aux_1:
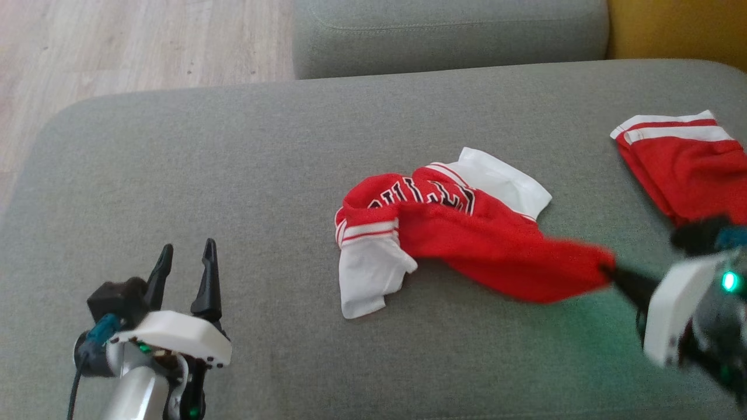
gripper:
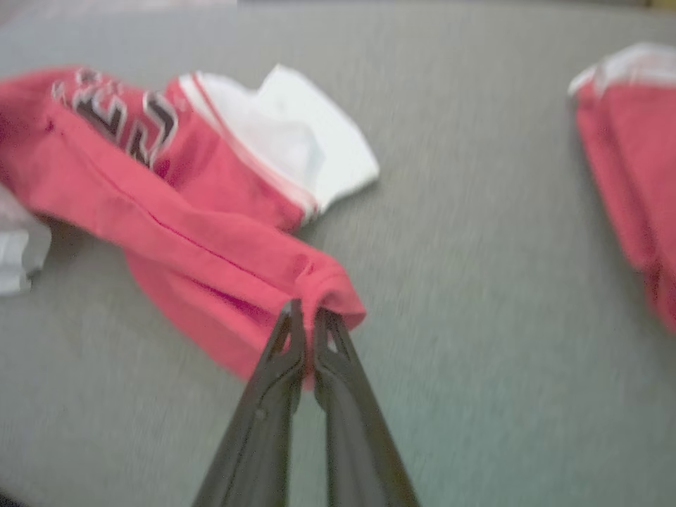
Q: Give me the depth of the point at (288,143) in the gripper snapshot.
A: 22.7 cm
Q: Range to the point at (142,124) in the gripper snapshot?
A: 19.5 cm
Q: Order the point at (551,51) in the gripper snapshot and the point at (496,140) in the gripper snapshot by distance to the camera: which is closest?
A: the point at (496,140) in the gripper snapshot
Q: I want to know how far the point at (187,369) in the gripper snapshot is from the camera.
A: 18.7 cm
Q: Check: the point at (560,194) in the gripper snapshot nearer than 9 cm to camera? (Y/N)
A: N
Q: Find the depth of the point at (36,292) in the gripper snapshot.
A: 22.1 cm
